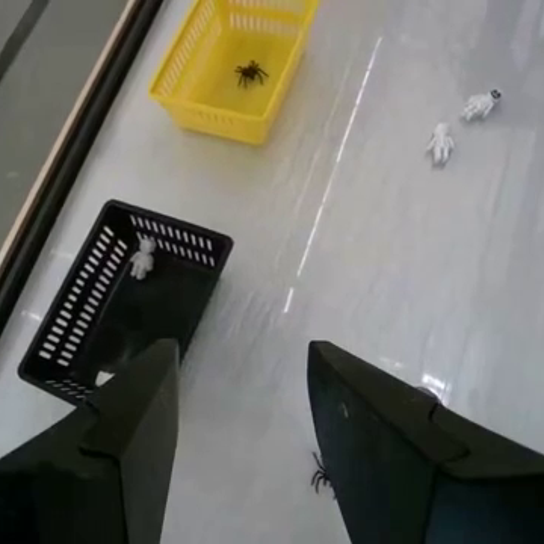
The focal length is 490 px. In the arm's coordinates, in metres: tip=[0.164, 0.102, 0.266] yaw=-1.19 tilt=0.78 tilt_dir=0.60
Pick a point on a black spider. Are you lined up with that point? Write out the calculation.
Black spider: at (315, 482)
Going straight down, the gripper lands at: (295, 448)
Offset right in the image ≈ 0.012 m
Offset up in the image ≈ -0.023 m
Image right, in the arm's axes = (cos(yaw), sin(yaw)) = (cos(-1.19), sin(-1.19)) = (0.372, -0.928)
Image up, in the arm's axes = (-sin(yaw), cos(yaw)) = (0.928, 0.372)
Move = offset right · image right + offset up · image up = 0.012 · (0.372, -0.928) + (-0.023) · (0.928, 0.372) = (-0.017, -0.020) m
Goal = tip + move = (0.164, 0.102) + (-0.017, -0.020) = (0.147, 0.082) m
Distance to move = √((-0.017)² + (-0.020)²) = 0.026 m
Lined up (within 0.02 m)? 0.026 ≥ 0.02, so no
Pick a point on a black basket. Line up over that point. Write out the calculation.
Black basket: at (114, 310)
Going straight down, the gripper lands at: (295, 448)
Offset right in the image ≈ -0.143 m
Offset up in the image ≈ 0.114 m
Image right, in the arm's axes = (cos(yaw), sin(yaw)) = (cos(-1.19), sin(-1.19)) = (0.372, -0.928)
Image up, in the arm's axes = (-sin(yaw), cos(yaw)) = (0.928, 0.372)
Move = offset right · image right + offset up · image up = -0.143 · (0.372, -0.928) + 0.114 · (0.928, 0.372) = (0.053, 0.175) m
Goal = tip + move = (0.164, 0.102) + (0.053, 0.175) = (0.217, 0.277) m
Distance to move = √(0.053² + 0.175²) = 0.183 m
Lined up already (within 0.02 m)? 0.183 ≥ 0.02, so no
